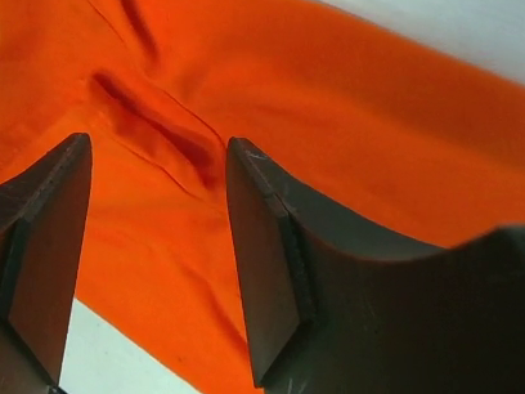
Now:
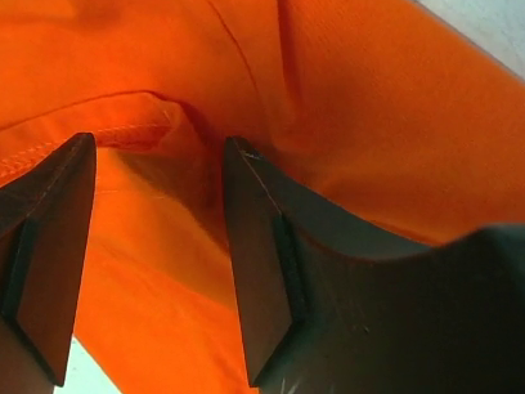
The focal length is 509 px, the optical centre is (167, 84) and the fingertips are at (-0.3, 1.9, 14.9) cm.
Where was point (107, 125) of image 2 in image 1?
[60, 112]
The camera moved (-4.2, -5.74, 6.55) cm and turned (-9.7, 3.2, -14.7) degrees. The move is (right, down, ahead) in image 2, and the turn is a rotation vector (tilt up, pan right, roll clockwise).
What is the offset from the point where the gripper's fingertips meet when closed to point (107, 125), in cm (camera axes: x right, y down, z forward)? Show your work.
Same point in image 1: (60, 112)
Lens distortion: small
Without the rotation = (60, 112) rotated by (9.7, -3.2, 14.7) degrees = (36, -6)
Shift in y = -6 − 125 = -131 px
Pixels from centre = -6 − 84 = -90 px
Depth = (focal length × move down − pixels from centre × move ahead) ÷ shift = (509 × (-5.74) − (-90) × 6.55) ÷ (-131) = (-2921.66 − (-589.5)) ÷ (-131) = -2332.16 ÷ (-131) = 17.8 cm
Right of the camera = (x − centre x) × depth ÷ focal length = (107 − 167) × 17.8 ÷ 509 = -2.1 cm
Down from the camera = (y − centre y) × depth ÷ focal length = (125 − 84) × 17.8 ÷ 509 = 1.4 cm
From the fingertips = (right, down, depth) − fingertips = (-2.1, 1.4, 17.8) − (-0.3, 1.9, 14.9) = (-1.8, -0.5, 2.9) cm
Between the fingers? no
